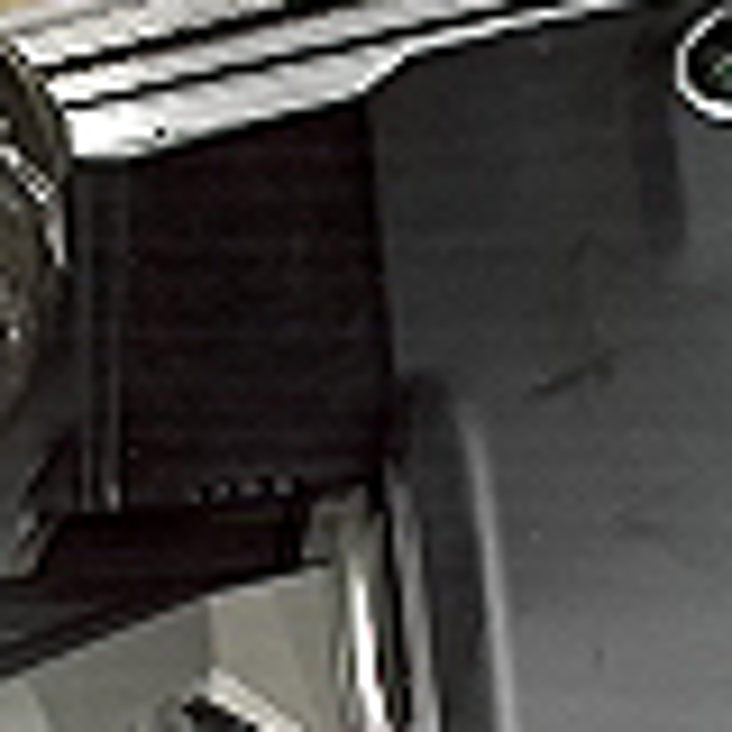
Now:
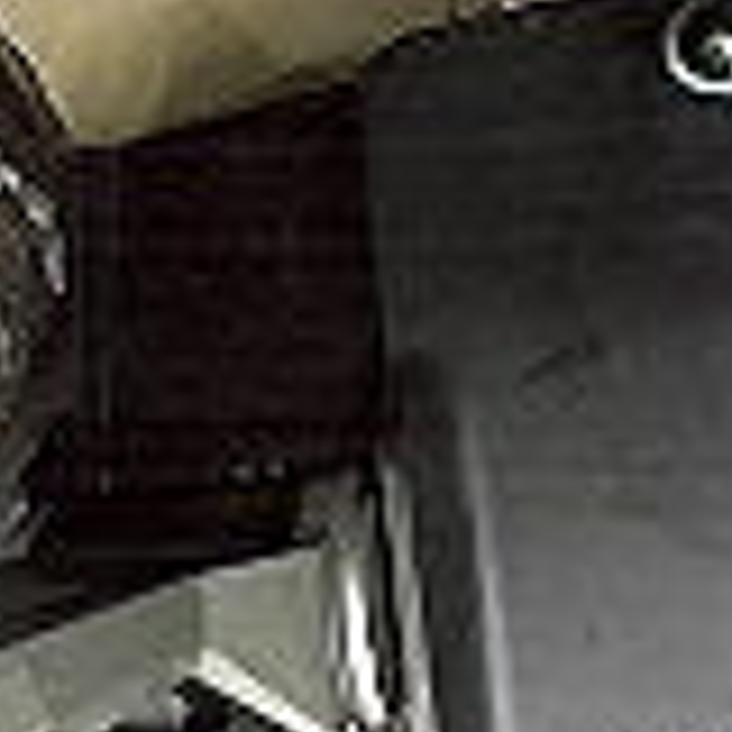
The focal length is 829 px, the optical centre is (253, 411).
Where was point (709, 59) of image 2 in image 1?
[719, 81]
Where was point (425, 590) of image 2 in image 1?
[434, 610]
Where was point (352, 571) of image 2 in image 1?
[361, 591]
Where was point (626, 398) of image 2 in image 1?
[635, 419]
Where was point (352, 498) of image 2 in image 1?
[360, 517]
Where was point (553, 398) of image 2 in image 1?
[562, 418]
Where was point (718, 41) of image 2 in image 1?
[727, 64]
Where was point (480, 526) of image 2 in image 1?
[488, 546]
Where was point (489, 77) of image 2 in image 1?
[499, 99]
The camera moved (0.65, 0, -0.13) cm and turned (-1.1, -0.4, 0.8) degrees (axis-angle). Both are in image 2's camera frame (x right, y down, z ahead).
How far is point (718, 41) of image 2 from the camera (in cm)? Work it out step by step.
Match in image 1: (727, 64)
Lens distortion: small
Without the rotation = (727, 64) rotated by (1.1, 0.4, -0.8) degrees = (734, 37)
Parallax in x = 734 − 718 = 16 px
Pixels from centre = 734 − 253 = 481 px
Depth = (focal length × move right − pixels from centre × move ahead) ÷ parallax = (829 × 0.65 − 481 × (-0.13)) ÷ 16 = (538.85 − (-62.53)) ÷ 16 = 601.38 ÷ 16 = 37.6 cm
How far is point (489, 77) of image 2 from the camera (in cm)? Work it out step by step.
Match in image 1: (499, 99)
Lens distortion: small
Without the rotation = (499, 99) rotated by (1.1, 0.4, -0.8) degrees = (503, 77)
Parallax in x = 503 − 489 = 14 px
Pixels from centre = 503 − 253 = 250 px
Depth = (focal length × move right − pixels from centre × move ahead) ÷ parallax = (829 × 0.65 − 250 × (-0.13)) ÷ 14 = (538.85 − (-32.5)) ÷ 14 = 571.35 ÷ 14 = 40.8 cm
